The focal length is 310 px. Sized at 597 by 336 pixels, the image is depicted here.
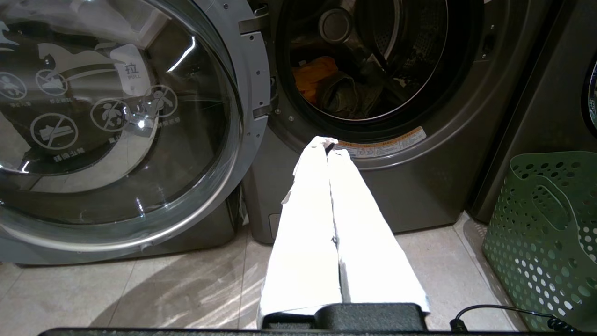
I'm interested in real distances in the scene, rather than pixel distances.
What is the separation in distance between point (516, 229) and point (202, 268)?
2.745ft

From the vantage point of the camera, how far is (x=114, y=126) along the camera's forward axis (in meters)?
0.481

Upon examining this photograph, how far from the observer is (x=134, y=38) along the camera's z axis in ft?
1.453

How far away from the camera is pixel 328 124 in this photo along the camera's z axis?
2.527 feet

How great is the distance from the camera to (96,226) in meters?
0.504

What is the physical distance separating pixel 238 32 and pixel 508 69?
0.585m

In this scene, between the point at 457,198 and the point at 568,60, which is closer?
the point at 568,60

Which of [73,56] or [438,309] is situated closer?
[73,56]

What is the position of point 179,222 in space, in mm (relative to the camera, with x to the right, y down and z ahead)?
(-218, 98, 564)

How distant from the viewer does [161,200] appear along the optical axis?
576mm

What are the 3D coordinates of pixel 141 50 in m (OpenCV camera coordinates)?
(-0.231, -0.173, 0.456)

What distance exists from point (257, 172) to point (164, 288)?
0.431 metres

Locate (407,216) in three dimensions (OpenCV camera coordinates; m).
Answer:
(0.321, 0.143, 0.916)

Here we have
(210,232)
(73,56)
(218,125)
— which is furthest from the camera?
(210,232)

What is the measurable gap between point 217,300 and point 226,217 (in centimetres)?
22.2

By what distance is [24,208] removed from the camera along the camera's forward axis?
461mm

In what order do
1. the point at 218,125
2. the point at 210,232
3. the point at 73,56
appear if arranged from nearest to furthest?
the point at 73,56 < the point at 218,125 < the point at 210,232

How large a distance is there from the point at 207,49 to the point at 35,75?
0.226 meters

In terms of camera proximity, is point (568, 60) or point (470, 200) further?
point (470, 200)

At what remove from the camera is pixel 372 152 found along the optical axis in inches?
30.64

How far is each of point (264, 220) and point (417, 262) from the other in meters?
0.455

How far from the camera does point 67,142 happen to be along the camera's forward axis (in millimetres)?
456

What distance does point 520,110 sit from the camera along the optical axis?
750mm
